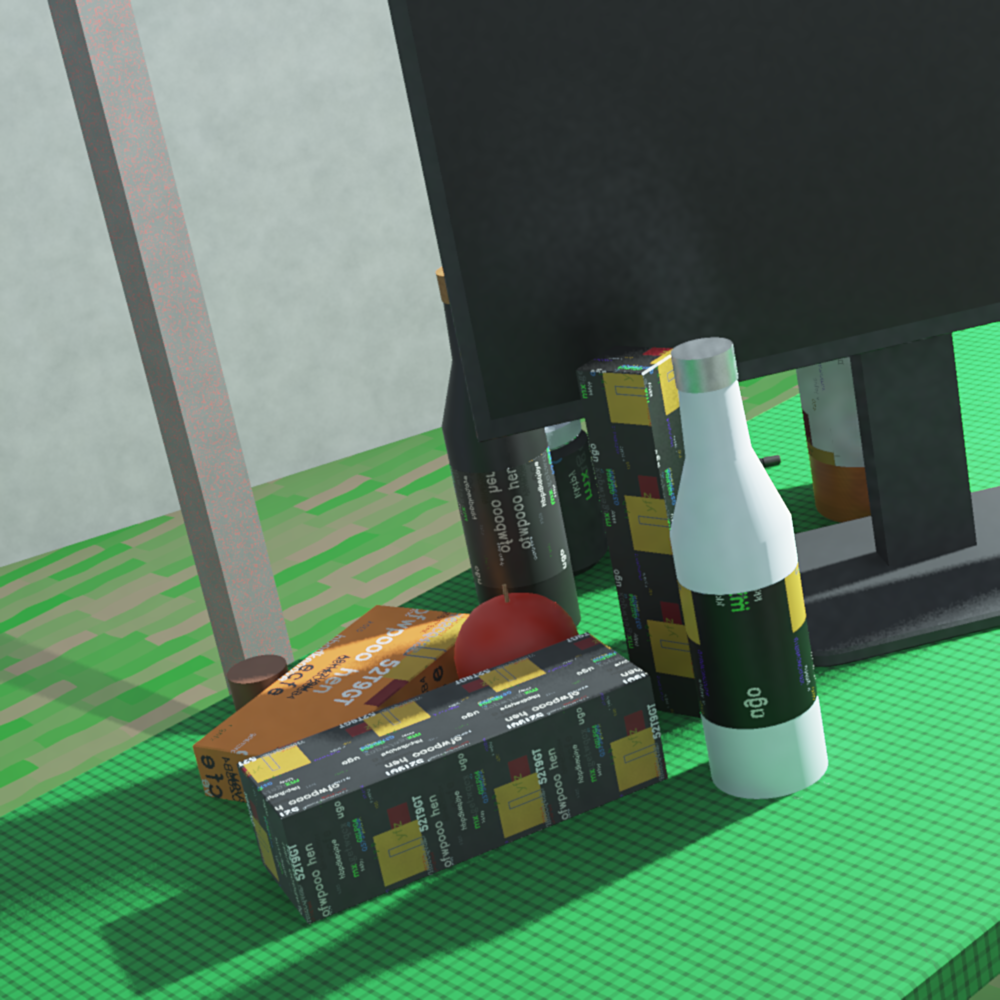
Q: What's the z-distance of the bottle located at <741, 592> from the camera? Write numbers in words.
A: one hundred six centimetres
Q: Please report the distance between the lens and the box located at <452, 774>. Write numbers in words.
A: one hundred eight centimetres
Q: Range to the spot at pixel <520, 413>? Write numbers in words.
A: one hundred twenty-two centimetres
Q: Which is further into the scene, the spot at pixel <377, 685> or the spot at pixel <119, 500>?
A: the spot at pixel <119, 500>
